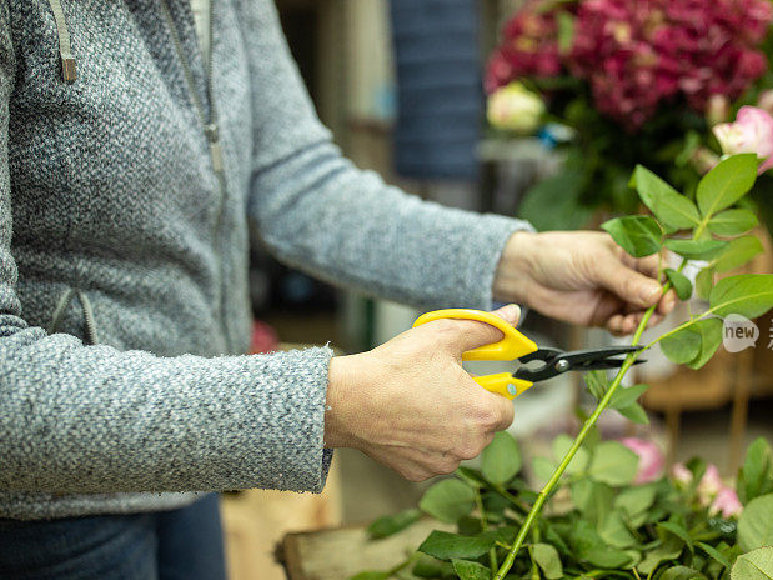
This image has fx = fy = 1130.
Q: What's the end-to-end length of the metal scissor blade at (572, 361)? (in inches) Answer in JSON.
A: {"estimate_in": 4}
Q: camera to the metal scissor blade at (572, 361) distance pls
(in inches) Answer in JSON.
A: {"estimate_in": 32}
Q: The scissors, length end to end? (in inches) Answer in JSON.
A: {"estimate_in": 6}
